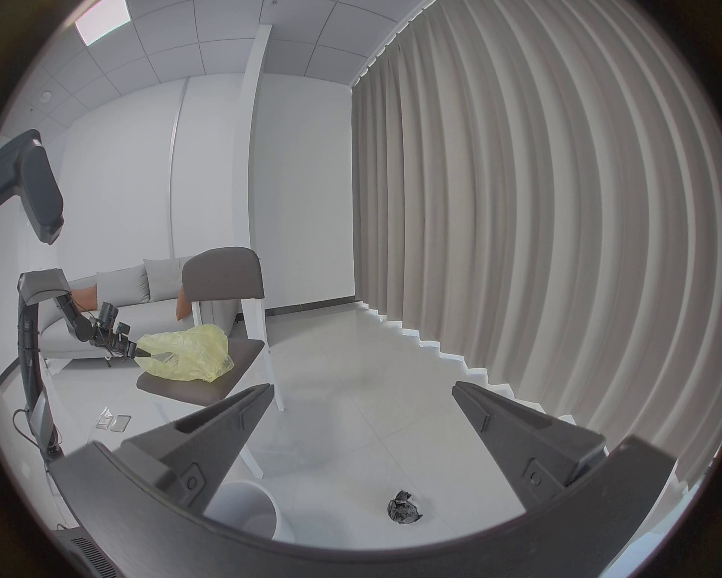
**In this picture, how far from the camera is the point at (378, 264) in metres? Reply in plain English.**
Somewhere near 1.94 metres.

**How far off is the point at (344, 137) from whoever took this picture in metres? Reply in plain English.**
Its depth is about 2.04 metres.

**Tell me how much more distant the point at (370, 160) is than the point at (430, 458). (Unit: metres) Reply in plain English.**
1.17 metres behind.

